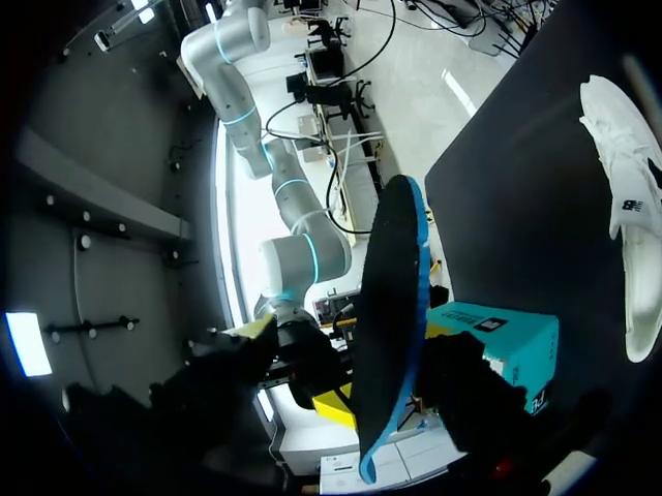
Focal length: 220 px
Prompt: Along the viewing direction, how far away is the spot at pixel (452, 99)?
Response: 116.8 cm

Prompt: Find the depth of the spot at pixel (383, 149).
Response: 281.8 cm

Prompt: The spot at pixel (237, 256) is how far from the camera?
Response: 309.2 cm

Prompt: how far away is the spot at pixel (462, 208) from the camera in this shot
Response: 46.9 cm

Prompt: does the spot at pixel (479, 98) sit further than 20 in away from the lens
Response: yes

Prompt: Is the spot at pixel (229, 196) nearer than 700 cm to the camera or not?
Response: yes

